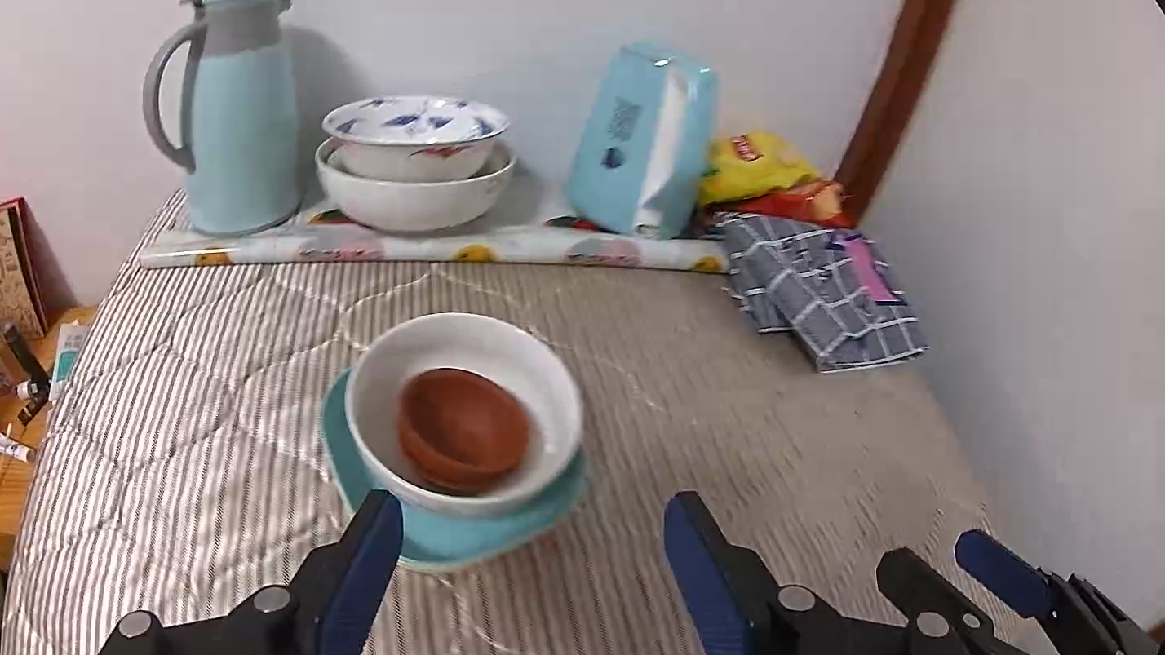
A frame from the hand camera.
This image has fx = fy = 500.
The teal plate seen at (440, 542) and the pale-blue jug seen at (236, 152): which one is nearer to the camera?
the teal plate
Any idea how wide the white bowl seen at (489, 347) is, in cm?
approximately 12.3 centimetres
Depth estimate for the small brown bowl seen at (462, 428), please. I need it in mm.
approximately 269 millimetres
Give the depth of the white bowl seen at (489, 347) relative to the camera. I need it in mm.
approximately 295 millimetres
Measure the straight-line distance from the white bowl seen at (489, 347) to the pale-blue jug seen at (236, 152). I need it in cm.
approximately 31.5 centimetres
